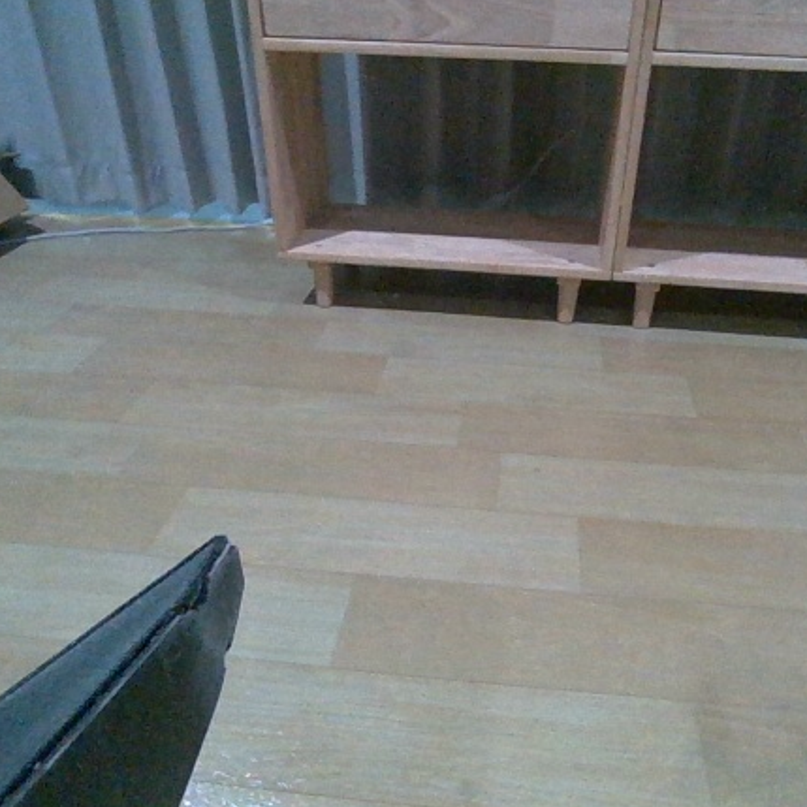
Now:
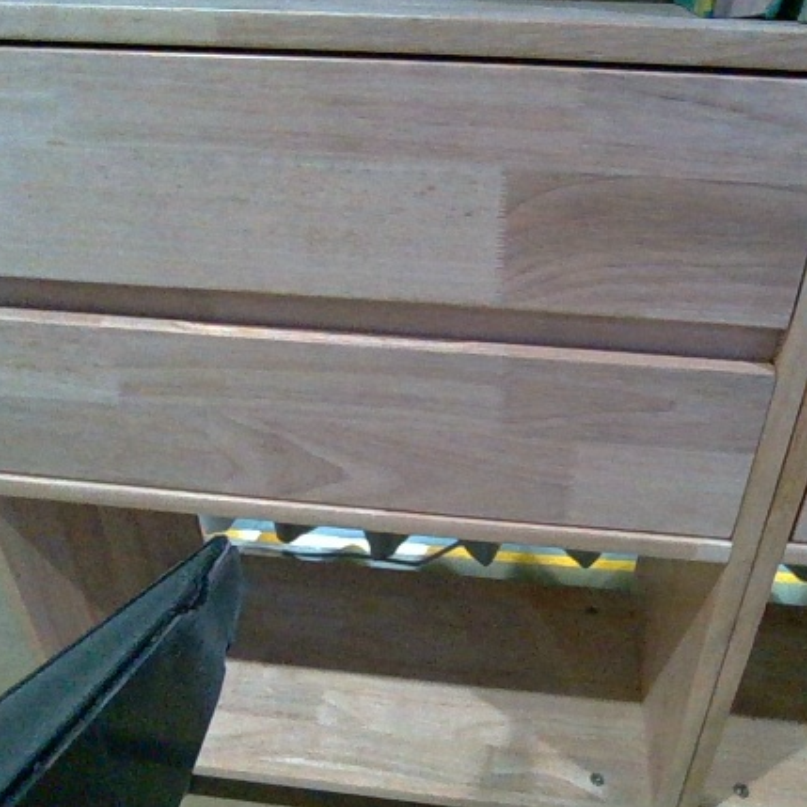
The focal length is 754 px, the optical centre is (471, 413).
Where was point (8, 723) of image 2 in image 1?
on the gripper
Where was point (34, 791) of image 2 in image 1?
on the gripper
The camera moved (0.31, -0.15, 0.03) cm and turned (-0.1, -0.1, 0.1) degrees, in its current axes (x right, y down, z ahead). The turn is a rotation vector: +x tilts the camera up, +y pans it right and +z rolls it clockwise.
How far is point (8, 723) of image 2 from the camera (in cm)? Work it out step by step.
Match in image 1: it moves with the camera, so can't triangulate
Depth by eye ≈ 6.6 cm
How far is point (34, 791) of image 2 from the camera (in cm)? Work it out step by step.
Match in image 1: it moves with the camera, so can't triangulate
Depth by eye ≈ 6.1 cm
